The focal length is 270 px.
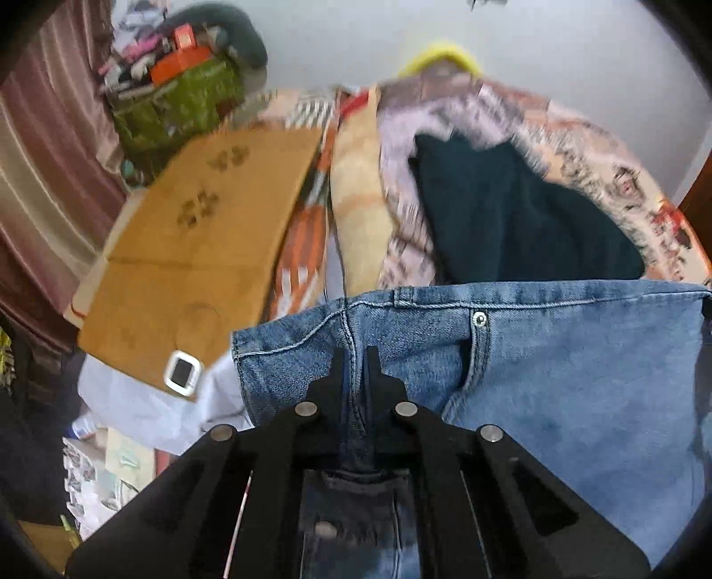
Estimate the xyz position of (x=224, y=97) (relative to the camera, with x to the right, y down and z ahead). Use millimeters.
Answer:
(-605, -863, 911)

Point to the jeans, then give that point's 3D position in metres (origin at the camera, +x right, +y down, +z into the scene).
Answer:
(556,365), at (0.124, 0.049, 0.132)

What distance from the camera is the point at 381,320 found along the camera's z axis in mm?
128

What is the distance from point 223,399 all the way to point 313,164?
38.0 centimetres

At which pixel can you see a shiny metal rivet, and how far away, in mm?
(479, 319), 128 mm

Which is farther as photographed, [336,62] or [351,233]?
[336,62]

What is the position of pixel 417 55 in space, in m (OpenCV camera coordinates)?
(0.273, -1.052, 0.889)

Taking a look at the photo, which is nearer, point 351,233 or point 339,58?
point 351,233

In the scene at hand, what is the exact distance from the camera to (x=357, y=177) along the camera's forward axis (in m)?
0.36

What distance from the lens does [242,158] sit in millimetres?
431

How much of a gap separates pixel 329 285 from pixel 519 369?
236 mm

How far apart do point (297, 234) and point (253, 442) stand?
0.34m

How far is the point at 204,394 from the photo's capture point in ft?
0.67

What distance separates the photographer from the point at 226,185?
0.39 meters

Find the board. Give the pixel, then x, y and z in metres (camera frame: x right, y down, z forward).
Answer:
[214,232], at (-0.201, -0.078, 0.343)

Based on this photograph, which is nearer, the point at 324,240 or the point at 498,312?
the point at 498,312

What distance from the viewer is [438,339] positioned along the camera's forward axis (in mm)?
129

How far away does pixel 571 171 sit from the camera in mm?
369

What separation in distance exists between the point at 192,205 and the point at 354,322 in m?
0.40

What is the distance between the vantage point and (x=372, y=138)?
392mm
